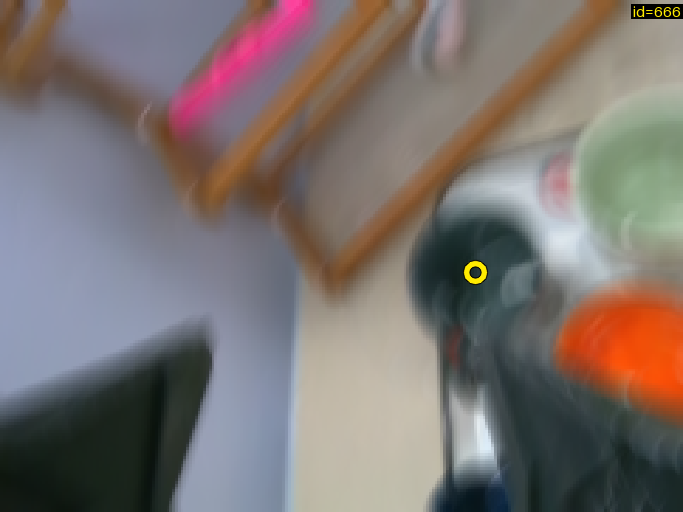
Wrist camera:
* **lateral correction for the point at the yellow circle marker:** right 9 centimetres
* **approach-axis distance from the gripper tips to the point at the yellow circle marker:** 16 centimetres
